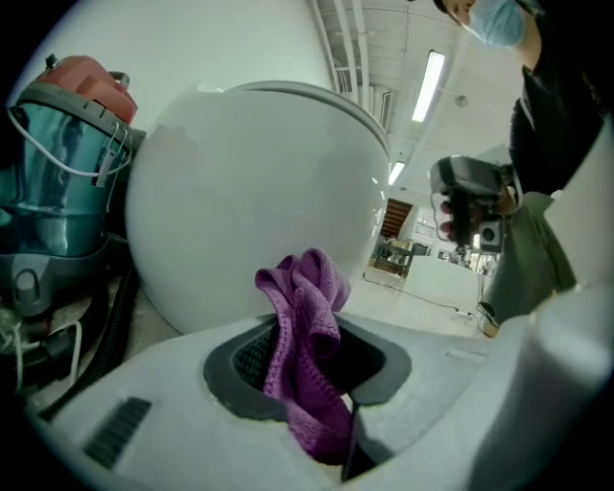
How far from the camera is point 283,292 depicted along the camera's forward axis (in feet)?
0.335

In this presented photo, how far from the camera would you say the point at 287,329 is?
0.277ft

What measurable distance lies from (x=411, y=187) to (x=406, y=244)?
2.087m

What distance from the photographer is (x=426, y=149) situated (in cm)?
231.1

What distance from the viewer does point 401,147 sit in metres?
2.648

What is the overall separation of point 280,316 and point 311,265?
45 mm

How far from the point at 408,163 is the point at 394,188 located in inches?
50.97

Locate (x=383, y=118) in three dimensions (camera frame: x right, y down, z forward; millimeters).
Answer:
(1354, -2271, 1939)

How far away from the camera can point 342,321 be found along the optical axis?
84mm

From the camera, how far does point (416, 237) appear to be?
15.603ft

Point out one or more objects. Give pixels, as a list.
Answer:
- purple cloth (304,354)

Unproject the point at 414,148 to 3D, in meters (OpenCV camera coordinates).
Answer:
(2.407, -2.169, 2.462)

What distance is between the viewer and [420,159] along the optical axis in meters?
2.673

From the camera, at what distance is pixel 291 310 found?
0.307 ft
